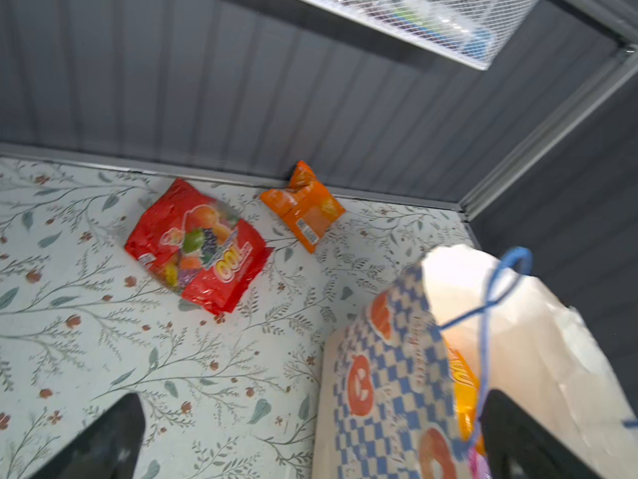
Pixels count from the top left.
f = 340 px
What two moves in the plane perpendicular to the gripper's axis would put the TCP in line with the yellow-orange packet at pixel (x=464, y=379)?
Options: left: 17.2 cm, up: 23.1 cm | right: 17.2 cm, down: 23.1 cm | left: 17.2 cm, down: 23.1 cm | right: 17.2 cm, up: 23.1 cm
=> right: 17.2 cm, down: 23.1 cm
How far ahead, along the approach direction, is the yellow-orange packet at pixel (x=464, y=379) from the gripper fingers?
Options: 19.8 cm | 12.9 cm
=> 19.8 cm
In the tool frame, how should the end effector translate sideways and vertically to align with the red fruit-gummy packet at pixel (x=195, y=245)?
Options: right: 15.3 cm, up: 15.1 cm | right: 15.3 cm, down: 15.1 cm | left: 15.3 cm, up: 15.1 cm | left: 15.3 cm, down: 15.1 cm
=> left: 15.3 cm, down: 15.1 cm
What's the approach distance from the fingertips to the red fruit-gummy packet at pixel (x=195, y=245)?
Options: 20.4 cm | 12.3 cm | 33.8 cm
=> 33.8 cm
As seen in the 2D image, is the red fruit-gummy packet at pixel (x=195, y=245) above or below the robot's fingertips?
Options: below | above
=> above
